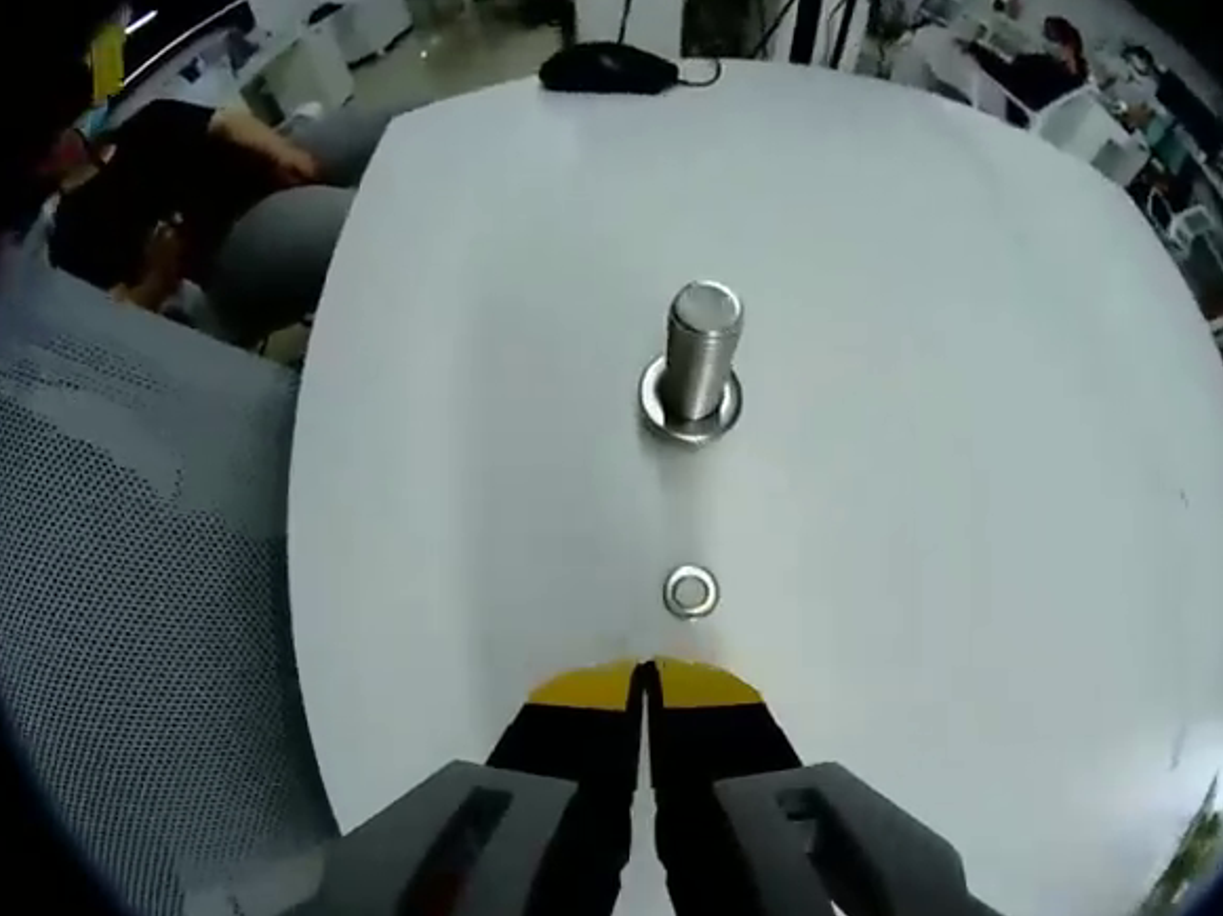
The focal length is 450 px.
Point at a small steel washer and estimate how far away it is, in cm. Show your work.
Location: (687, 580)
Edge pixels: (691, 565), (691, 618)
Span in the image = 618 - 565 = 53 px
Real span: about 1.9 cm
Depth = focal length * real span / span in the image = 450 * 1.9 / 53 = 16.1 cm
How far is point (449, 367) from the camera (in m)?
0.183
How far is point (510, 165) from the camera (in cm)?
22.9
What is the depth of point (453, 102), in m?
0.275
